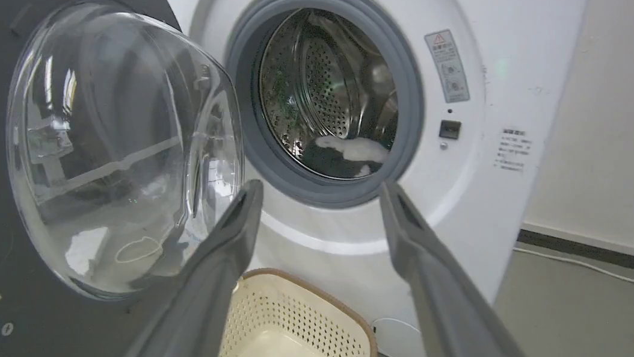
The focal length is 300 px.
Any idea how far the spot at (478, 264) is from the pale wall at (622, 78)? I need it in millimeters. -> 626 millimeters.
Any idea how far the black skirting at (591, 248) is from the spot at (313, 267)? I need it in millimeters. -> 790 millimeters.
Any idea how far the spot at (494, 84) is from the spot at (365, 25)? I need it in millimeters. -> 160 millimeters.
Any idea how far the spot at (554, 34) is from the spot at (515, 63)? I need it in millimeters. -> 38 millimeters.
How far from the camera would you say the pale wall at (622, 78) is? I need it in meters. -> 0.626 meters.
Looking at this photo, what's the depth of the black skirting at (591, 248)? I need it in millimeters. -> 784 millimeters.
